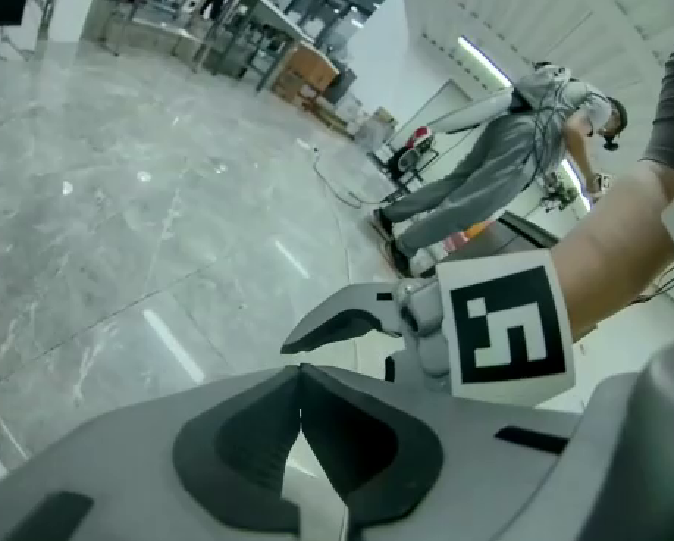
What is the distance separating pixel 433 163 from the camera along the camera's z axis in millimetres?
4564

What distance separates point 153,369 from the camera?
0.28m

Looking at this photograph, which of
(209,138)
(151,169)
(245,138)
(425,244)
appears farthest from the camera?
(425,244)

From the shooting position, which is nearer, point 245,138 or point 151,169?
point 151,169

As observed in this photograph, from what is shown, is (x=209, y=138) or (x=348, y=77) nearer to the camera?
(x=209, y=138)

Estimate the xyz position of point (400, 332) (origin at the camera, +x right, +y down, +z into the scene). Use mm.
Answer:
(44, 43, 154)

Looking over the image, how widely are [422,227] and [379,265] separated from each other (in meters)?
0.30

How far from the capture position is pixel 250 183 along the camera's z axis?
0.78 m

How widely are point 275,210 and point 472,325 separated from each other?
78.9 cm

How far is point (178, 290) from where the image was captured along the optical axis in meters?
0.38

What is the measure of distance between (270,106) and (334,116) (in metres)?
2.29

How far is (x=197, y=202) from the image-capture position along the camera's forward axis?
0.53 meters

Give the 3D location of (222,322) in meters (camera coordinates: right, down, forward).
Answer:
(-0.238, 0.115, 0.423)

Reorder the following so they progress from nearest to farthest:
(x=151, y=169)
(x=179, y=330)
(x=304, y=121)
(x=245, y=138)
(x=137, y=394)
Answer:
(x=137, y=394)
(x=179, y=330)
(x=151, y=169)
(x=245, y=138)
(x=304, y=121)

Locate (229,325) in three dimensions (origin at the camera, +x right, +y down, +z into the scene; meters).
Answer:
(-0.225, 0.122, 0.433)

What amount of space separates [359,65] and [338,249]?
530.6 cm

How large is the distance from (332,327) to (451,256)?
1549mm

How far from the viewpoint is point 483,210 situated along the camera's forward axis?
3.163ft

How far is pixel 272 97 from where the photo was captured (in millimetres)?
2064

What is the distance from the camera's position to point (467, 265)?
116 millimetres

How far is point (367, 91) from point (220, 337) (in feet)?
18.49

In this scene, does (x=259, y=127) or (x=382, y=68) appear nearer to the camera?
(x=259, y=127)

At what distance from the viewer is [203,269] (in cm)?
45.0
